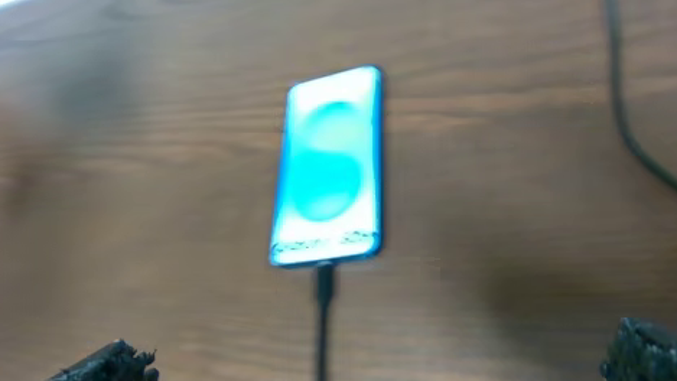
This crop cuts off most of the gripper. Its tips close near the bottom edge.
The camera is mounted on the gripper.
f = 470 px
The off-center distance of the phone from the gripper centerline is 2.1 cm to the left.
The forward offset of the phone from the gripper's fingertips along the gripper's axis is 21.9 cm.
